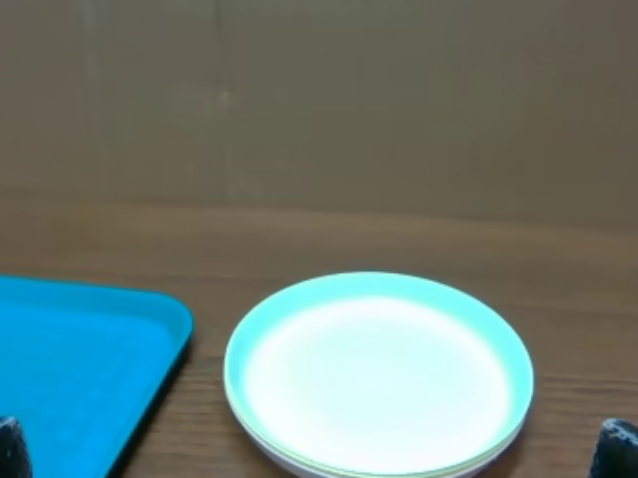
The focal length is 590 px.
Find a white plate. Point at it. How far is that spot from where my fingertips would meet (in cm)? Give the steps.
Where the fingertips would meet: pixel (305, 450), depth: about 9.5 cm
White plate: pixel (377, 370), depth: about 38.5 cm
Ahead = object depth - fingertip depth = 38.5 - 9.5 = 29.0 cm
Right of the fingertips: about 4.7 cm
Down from the fingertips: about 5.4 cm
Distance = sqrt(ahead^2 + right^2 + down^2) = sqrt(29.0^2 + 4.7^2 + 5.4^2) = 29.9 cm
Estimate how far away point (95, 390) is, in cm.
37.0
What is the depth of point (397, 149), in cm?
60.4
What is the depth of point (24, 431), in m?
0.34
